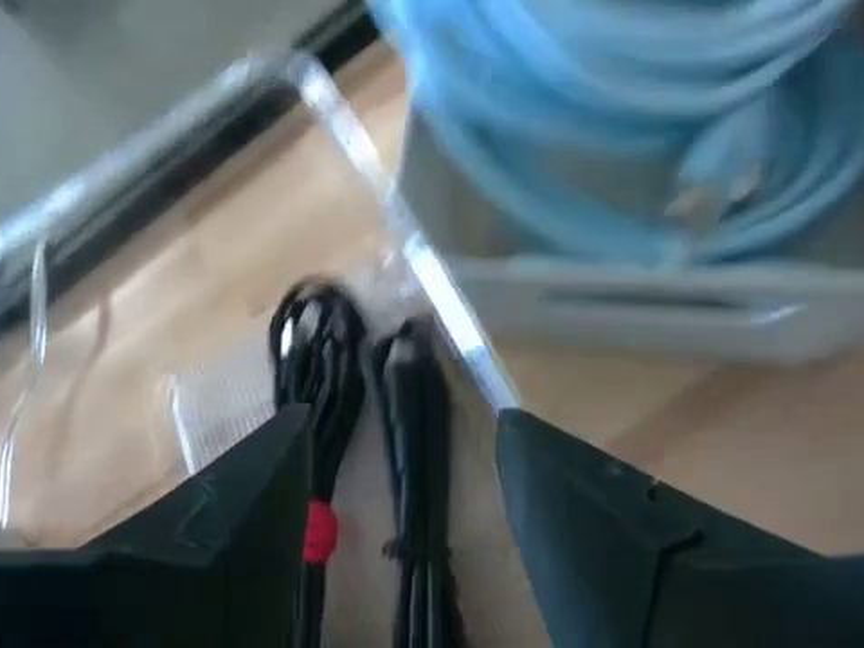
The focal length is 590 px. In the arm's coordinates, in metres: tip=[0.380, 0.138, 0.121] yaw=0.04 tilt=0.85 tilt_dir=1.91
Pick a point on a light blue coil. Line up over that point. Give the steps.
Light blue coil: pixel (729, 81)
Where the gripper would land: (482, 517)
Offset right in the picture ≈ 0.086 m
Offset up in the picture ≈ 0.098 m
Picture right, in the arm's axes = (cos(yaw), sin(yaw)) = (cos(0.04), sin(0.04)) = (0.999, 0.040)
Picture up, in the arm's axes = (-sin(yaw), cos(yaw)) = (-0.040, 0.999)
Move = offset right * picture right + offset up * picture up = 0.086 * (0.999, 0.040) + 0.098 * (-0.040, 0.999) = (0.082, 0.101) m
New position = tip + move = (0.380, 0.138) + (0.082, 0.101) = (0.462, 0.239) m
Length of the move = sqrt(0.082^2 + 0.101^2) = 0.130 m
Lined up before the move (within 0.02 m)? 0.130 >= 0.02, so no
